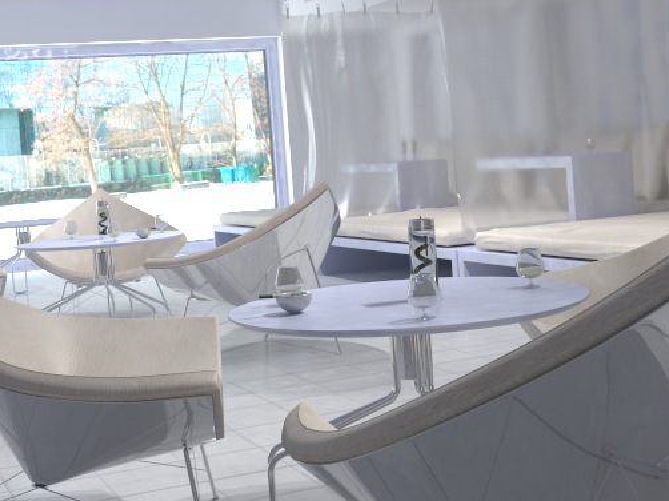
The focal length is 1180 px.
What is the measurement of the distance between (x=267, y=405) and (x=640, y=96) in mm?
3546

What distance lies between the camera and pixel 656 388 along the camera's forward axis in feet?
4.71

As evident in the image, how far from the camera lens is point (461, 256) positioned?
249 inches

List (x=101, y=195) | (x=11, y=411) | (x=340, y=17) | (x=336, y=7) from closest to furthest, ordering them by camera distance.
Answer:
1. (x=11, y=411)
2. (x=101, y=195)
3. (x=340, y=17)
4. (x=336, y=7)

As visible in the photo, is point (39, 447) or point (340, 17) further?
point (340, 17)

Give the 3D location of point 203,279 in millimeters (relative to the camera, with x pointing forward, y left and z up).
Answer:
(5104, 566, -122)

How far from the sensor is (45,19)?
10330 mm

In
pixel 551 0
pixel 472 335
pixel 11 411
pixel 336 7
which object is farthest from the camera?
pixel 336 7

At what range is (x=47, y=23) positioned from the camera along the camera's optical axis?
407 inches

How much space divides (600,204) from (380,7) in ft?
11.3

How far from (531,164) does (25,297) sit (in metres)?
3.84

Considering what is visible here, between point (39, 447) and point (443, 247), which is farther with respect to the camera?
point (443, 247)

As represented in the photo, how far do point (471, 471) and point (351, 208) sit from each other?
22.9ft

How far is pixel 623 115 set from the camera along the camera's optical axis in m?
6.76

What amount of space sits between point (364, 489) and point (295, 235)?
3.51 metres

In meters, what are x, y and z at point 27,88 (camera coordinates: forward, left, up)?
(12.03, 3.16, 1.66)

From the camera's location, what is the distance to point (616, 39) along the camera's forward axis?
6694 mm

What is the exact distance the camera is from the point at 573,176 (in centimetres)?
663

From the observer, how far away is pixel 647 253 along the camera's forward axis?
11.8 ft

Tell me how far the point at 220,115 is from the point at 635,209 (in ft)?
22.5

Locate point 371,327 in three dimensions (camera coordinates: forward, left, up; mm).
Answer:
(2379, -73, -152)

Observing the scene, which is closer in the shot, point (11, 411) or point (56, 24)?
point (11, 411)

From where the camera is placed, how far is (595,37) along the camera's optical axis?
21.8 feet
